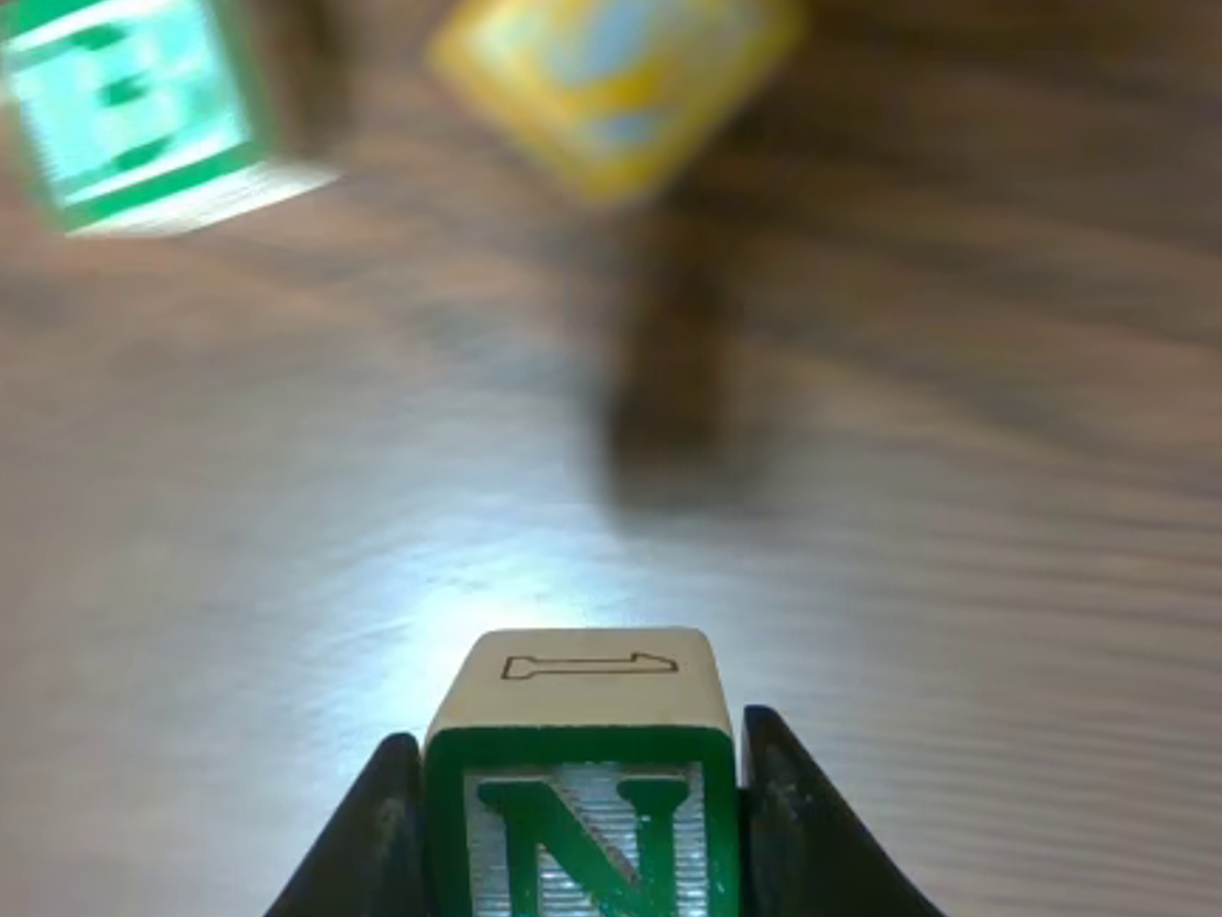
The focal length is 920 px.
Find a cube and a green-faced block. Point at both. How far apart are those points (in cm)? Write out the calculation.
Cube: at (578, 748), depth ≈ 8.5 cm
Green-faced block: at (131, 72), depth ≈ 11.9 cm
Difference in the image plane ≈ 9.7 cm
Depth difference = 11.9 - 8.5 = 3.4 cm
Straight-line distance = √(difference in the image plane² + depth difference²) = √(9.7² + 3.4²) = 10.3 cm
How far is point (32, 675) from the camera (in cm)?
18.0
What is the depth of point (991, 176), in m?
0.138
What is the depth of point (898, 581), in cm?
15.4
